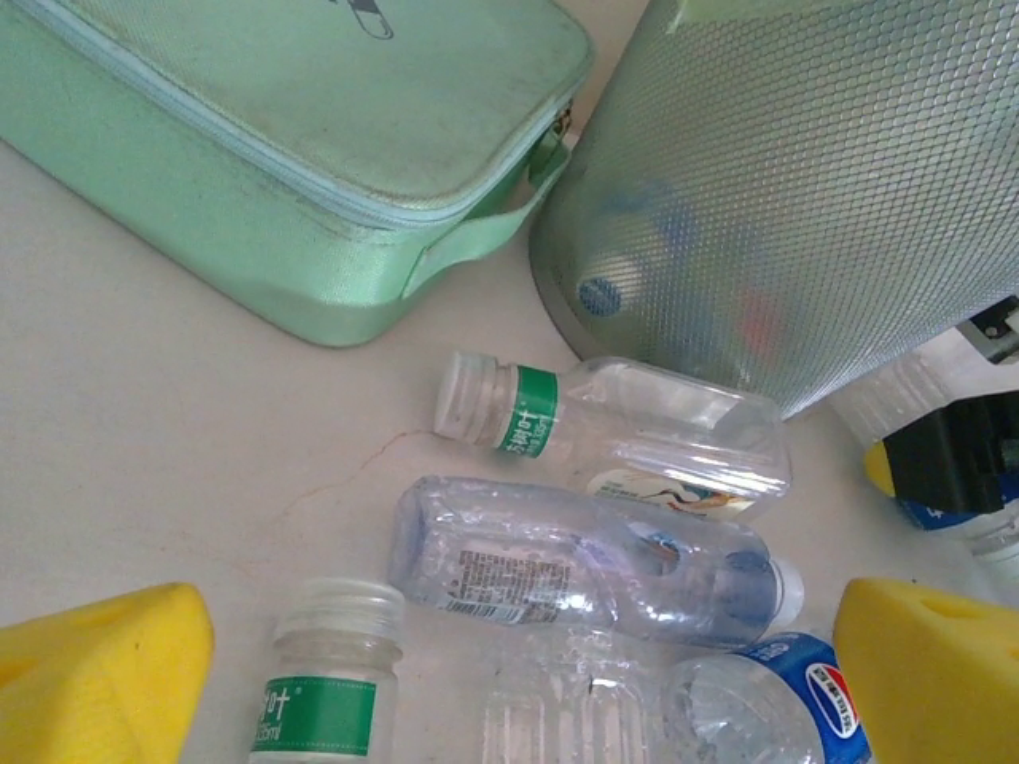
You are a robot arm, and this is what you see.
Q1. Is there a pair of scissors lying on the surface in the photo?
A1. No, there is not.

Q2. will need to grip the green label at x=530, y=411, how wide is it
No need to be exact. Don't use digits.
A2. seventeen millimetres

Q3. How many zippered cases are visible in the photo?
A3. There is one zippered case visible.

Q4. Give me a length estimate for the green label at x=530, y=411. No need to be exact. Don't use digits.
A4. thirty-nine millimetres

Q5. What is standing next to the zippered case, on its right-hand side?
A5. A mesh bin stands to the right of the zippered case.

